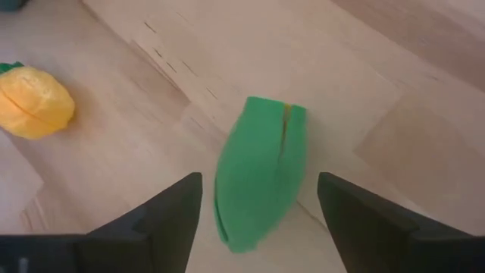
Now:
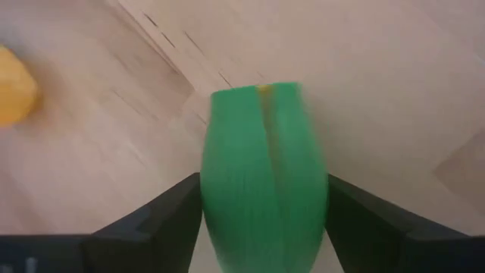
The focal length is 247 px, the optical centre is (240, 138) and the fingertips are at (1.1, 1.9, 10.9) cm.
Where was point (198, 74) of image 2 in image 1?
[192, 91]
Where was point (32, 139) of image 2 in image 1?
[71, 145]
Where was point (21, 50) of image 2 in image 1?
[60, 76]
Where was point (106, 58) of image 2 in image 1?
[124, 81]
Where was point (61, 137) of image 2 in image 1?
[94, 142]
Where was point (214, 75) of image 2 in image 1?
[205, 91]
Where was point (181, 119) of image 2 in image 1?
[181, 123]
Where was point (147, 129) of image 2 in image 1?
[158, 132]
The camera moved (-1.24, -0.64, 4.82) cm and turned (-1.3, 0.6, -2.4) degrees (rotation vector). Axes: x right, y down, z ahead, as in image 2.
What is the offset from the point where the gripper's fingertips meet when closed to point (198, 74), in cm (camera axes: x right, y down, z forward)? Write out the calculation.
Match in image 1: (192, 91)
Lens distortion: small
Corrected for the turn = (192, 91) rotated by (1.3, -0.6, 2.4) degrees = (191, 83)
Shift in y = 83 - 74 = 9 px, too small to triangulate
Estimated depth ~ 13.0 cm
Right of the camera = (x - centre x) * depth / focal length = (198 - 240) * 13.0 / 247 = -2.2 cm
Down from the camera = (y - centre y) * depth / focal length = (74 - 138) * 13.0 / 247 = -3.4 cm
Offset = (right, down, depth) - fingertips = (-2.2, -3.4, 13.0) - (1.1, 1.9, 10.9) = (-3.3, -5.3, 2.1) cm
If I closed now, would that point be between the fingertips? no
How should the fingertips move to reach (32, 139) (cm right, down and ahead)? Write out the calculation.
Match in image 1: (71, 145)
Lens distortion: small
Corrected for the turn = (71, 145) rotated by (1.3, -0.6, 2.4) degrees = (67, 132)
Shift in x = 67 - 32 = 35 px
Pixels from centre = 67 - 240 = -173 px
Depth = (focal length * move right - pixels from centre * move ahead) / shift = (247 * (-1.24) - (-173) * 4.82) / 35 = (-306.28 - (-833.86)) / 35 = 527.58 / 35 = 15.1 cm
Right of the camera ~ -12.9 cm
Down from the camera ~ 0.1 cm
Offset = (right, down, depth) - fingertips = (-12.9, 0.1, 15.1) - (1.1, 1.9, 10.9) = (-14.0, -1.8, 4.2) cm
If I closed now, would that point be between the fingertips? no
